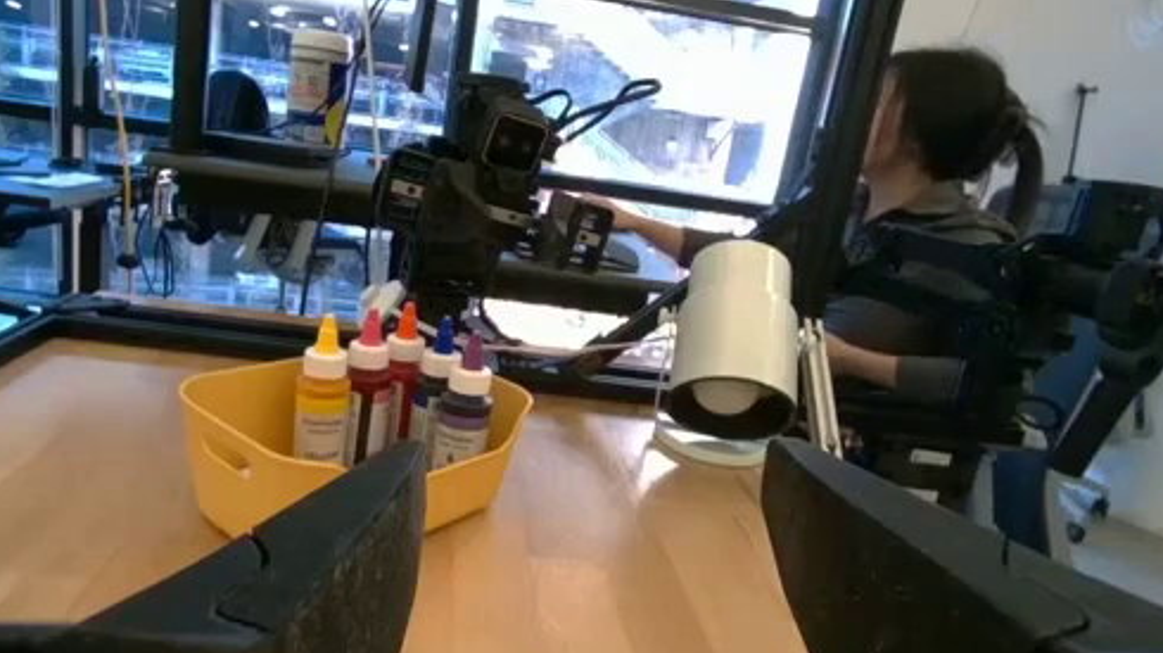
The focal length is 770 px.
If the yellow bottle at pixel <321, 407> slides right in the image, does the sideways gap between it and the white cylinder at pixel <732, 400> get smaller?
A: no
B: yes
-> B
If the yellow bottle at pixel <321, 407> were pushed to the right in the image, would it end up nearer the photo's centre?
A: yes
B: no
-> A
